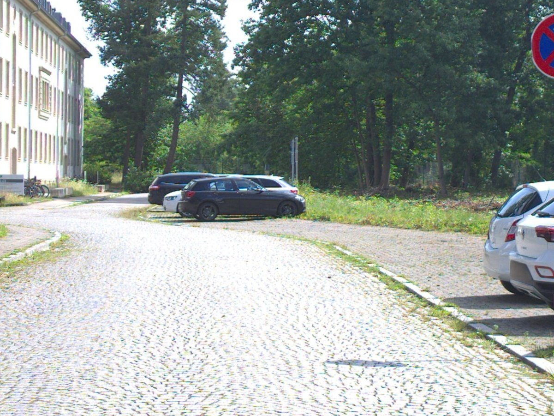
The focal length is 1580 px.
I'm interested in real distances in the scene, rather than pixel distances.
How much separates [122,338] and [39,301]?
13.5 ft

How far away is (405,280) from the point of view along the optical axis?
76.1 feet

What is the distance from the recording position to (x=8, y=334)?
14.9m

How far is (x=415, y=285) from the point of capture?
72.7ft

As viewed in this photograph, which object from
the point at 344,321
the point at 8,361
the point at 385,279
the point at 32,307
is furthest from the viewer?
the point at 385,279

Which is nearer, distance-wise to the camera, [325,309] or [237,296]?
[325,309]

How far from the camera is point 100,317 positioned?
54.4 feet

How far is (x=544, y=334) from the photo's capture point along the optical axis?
1600 centimetres

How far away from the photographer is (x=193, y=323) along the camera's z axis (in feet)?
52.3

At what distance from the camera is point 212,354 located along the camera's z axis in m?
13.3

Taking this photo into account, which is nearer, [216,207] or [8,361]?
[8,361]

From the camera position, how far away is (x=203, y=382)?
1161cm

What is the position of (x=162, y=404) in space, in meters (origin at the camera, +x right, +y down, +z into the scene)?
(-0.76, 1.28, 10.43)

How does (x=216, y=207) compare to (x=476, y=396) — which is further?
(x=216, y=207)

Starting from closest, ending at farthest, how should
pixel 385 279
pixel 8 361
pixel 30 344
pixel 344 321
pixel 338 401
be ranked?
pixel 338 401
pixel 8 361
pixel 30 344
pixel 344 321
pixel 385 279

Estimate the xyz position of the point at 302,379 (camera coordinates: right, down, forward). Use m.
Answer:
(0.19, 1.27, 11.81)

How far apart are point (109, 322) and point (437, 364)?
4072 mm

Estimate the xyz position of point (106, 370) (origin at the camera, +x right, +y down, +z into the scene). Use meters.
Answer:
(-1.31, 1.24, 12.16)

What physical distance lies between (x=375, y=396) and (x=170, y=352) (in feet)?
8.75

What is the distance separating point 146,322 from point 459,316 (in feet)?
12.6

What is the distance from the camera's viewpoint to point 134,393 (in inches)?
429

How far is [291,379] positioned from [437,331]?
178 inches

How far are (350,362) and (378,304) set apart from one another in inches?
241
